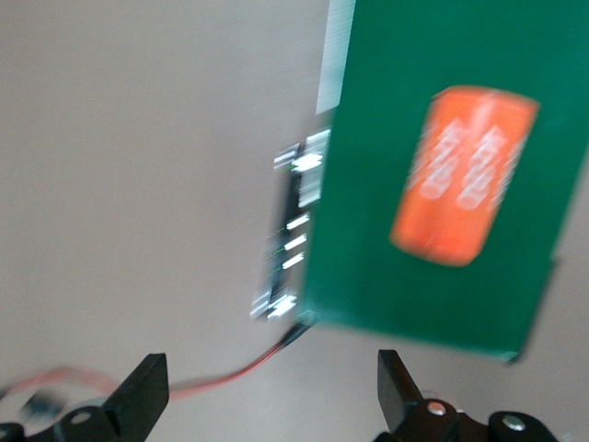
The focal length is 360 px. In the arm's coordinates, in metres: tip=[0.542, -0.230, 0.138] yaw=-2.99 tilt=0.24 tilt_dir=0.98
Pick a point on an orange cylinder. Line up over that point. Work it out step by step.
Orange cylinder: pixel (465, 176)
Spot straight below the gripper: (301, 285)
Error right in the image ≈ 0.095 m
Error up in the image ≈ 0.075 m
Image right, in the arm's axes = (cos(yaw), sin(yaw)) = (cos(-2.99), sin(-2.99)) = (-0.989, -0.151)
Image up, in the arm's axes = (-sin(yaw), cos(yaw)) = (0.151, -0.989)
Move = error right × image right + error up × image up = 0.095 × (-0.989, -0.151) + 0.075 × (0.151, -0.989) = (-0.083, -0.089) m
Goal = tip + move = (0.542, -0.230) + (-0.083, -0.089) = (0.459, -0.319) m
Distance to move = √((-0.083)² + (-0.089)²) = 0.122 m
Lined up before the move (within 0.02 m)? 0.122 ≥ 0.02, so no
